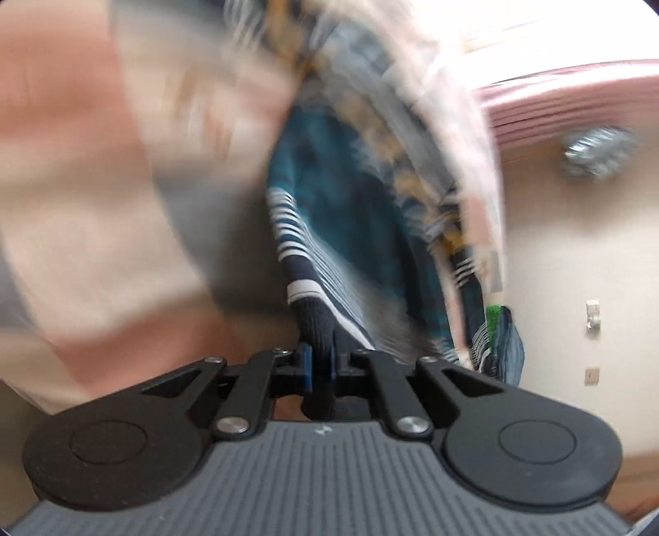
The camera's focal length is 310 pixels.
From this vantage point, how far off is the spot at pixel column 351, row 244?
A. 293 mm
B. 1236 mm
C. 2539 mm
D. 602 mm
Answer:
A
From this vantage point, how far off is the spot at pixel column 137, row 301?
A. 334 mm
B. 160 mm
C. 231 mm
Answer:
B
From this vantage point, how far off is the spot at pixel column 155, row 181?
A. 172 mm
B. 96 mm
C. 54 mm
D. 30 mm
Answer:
A
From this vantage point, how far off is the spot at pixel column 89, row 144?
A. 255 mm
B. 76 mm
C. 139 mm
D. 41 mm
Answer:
C
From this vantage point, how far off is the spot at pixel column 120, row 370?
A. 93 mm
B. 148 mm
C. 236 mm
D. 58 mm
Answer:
B
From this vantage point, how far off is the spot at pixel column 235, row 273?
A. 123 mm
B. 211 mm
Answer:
B
